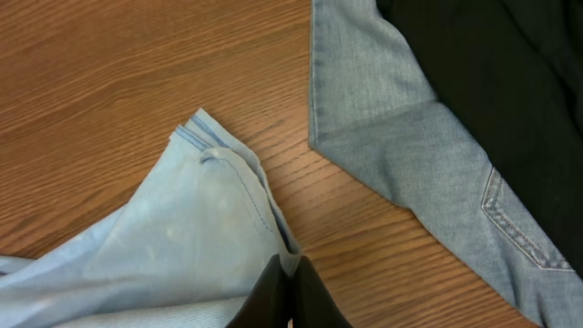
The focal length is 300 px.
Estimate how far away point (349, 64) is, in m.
0.280
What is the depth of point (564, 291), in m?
0.221
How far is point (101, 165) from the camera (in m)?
0.291
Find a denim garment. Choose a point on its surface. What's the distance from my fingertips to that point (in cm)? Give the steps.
Where the fingertips would meet: pixel (288, 271), depth ≈ 9.5 cm
Denim garment: pixel (385, 131), depth ≈ 25.5 cm
Ahead = object depth − fingertip depth = 25.5 − 9.5 = 16.0 cm
Right of the fingertips ≈ 8.4 cm
Down from the fingertips ≈ -6.2 cm
Straight-line distance = √(ahead² + right² + down²) = √(16.0² + 8.4² + (-6.2)²) = 19.1 cm
